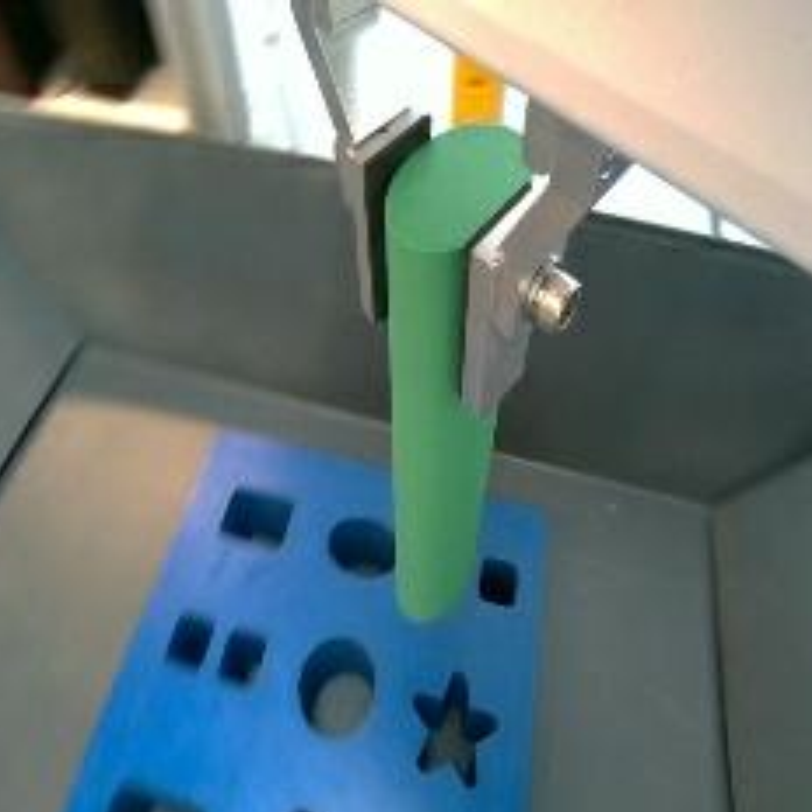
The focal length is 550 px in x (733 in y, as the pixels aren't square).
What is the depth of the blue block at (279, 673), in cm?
31.1
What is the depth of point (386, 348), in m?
0.414
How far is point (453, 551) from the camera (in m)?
0.201
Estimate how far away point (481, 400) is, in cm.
13.3
